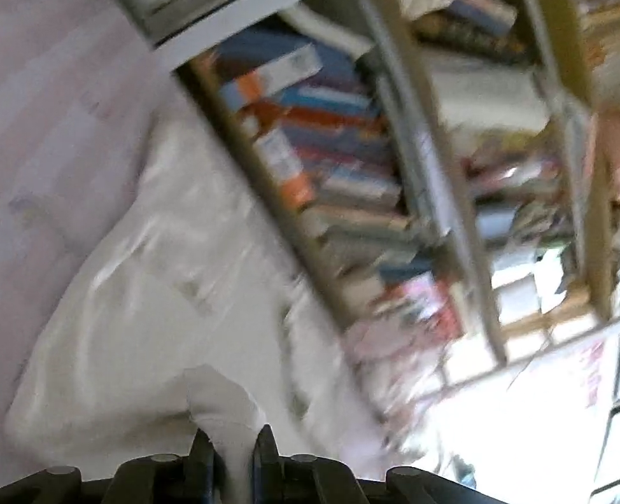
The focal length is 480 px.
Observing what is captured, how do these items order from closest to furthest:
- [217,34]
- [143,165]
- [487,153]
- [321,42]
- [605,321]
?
[143,165], [217,34], [321,42], [487,153], [605,321]

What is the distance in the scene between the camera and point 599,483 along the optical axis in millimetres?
2367

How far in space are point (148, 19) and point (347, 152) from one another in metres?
0.40

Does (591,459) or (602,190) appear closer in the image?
(602,190)

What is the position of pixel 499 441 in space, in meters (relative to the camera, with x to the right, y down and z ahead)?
(0.864, 0.796, 1.867)

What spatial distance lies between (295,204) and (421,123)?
251 millimetres

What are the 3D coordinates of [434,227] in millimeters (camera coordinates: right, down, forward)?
(222, -47, 831)

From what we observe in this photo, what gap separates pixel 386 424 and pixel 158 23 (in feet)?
2.95

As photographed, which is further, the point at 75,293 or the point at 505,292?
the point at 505,292

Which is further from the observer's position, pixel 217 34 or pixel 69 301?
pixel 217 34

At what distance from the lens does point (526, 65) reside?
0.73 m

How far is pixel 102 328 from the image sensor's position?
0.27 metres

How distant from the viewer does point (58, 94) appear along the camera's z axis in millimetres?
331

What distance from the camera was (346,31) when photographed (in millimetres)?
664

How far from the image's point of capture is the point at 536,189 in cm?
86.1

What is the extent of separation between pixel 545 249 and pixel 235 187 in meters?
0.59

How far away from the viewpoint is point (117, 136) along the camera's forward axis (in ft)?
1.31

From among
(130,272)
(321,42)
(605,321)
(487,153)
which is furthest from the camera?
(605,321)

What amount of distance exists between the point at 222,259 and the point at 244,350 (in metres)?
0.11

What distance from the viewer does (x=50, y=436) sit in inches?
7.78

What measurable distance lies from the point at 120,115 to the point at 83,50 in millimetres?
80

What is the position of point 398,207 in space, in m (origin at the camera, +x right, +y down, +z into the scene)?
(0.173, -0.088, 0.915)

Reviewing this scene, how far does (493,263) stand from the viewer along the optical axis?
87.9 cm
